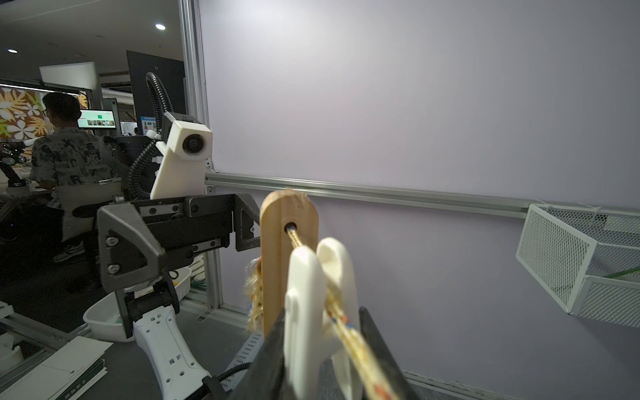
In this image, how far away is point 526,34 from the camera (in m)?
0.381

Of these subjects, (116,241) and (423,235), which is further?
(423,235)

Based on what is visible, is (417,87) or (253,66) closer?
(417,87)

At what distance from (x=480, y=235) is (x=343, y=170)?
303mm

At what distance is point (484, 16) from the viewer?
394mm

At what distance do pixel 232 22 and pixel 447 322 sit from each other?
0.812 m

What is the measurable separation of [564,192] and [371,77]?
405 millimetres

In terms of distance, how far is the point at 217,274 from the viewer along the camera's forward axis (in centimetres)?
68.1

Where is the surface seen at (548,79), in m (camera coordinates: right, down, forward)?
(0.388, -0.183, 0.382)

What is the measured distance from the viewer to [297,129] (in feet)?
1.738

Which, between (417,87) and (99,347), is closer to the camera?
(417,87)

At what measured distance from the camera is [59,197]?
170.8cm

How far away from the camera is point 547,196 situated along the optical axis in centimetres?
40.8

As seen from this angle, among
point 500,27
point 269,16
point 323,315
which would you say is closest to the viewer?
point 323,315

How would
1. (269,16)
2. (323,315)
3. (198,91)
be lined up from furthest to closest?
(198,91) → (269,16) → (323,315)

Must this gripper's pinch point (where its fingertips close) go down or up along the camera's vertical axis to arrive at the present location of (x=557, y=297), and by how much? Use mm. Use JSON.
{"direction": "down", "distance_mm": 86}

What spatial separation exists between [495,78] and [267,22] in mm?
480

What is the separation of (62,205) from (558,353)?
9.164 ft

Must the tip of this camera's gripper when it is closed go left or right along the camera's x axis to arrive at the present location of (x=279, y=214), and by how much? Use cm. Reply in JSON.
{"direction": "left", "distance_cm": 2.0}

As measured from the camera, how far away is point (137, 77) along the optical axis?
2.027 ft

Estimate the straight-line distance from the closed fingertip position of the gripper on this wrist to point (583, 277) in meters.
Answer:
0.381

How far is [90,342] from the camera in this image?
539 mm

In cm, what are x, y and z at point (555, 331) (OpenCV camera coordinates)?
(45.5, 24.9, 43.5)

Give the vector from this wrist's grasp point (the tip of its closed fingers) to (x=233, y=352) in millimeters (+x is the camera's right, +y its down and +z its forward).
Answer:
(-221, 316, 460)

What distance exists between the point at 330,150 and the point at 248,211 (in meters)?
0.301

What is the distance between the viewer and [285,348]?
6.9 centimetres

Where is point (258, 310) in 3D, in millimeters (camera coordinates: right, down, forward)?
(-39, 66, 138)
